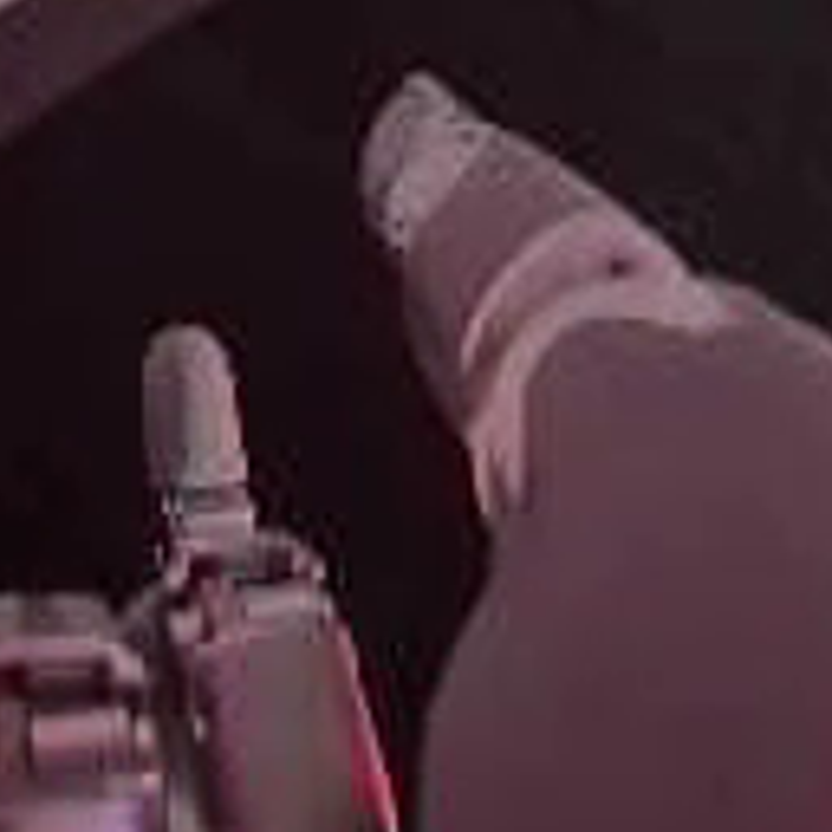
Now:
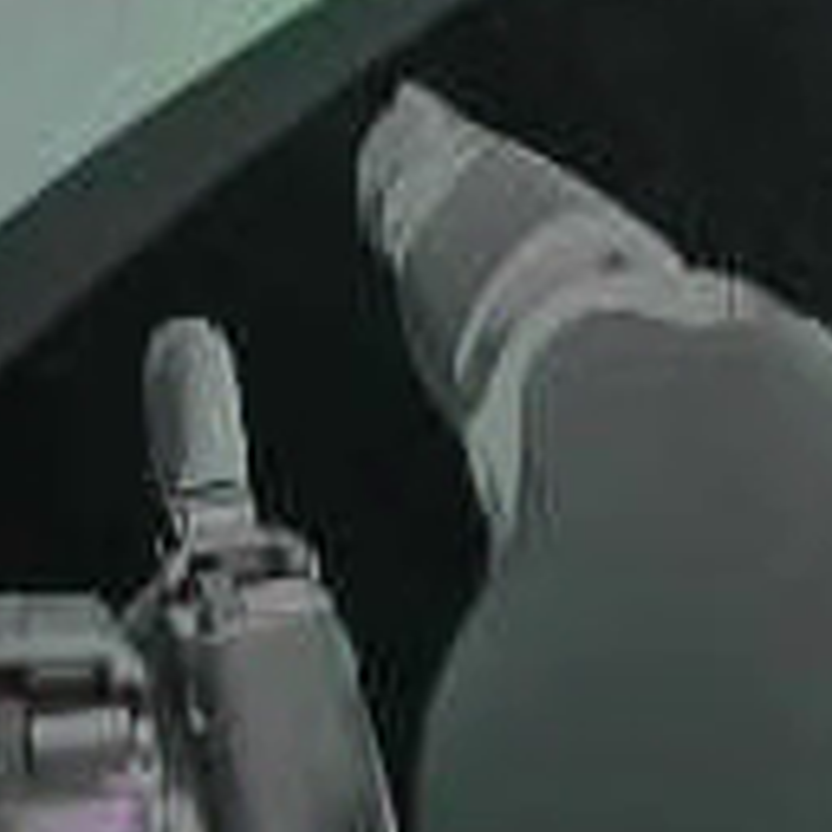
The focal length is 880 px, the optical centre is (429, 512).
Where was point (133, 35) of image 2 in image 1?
out of view
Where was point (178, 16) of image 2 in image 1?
out of view
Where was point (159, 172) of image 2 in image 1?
out of view
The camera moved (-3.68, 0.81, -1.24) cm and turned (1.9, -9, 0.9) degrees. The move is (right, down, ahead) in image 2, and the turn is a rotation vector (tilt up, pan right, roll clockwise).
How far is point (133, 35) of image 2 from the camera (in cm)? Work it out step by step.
In image 1: out of view, so can't triangulate
Estimated depth ≈ 23.3 cm
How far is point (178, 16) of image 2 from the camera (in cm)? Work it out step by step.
In image 1: out of view, so can't triangulate
Estimated depth ≈ 24.7 cm
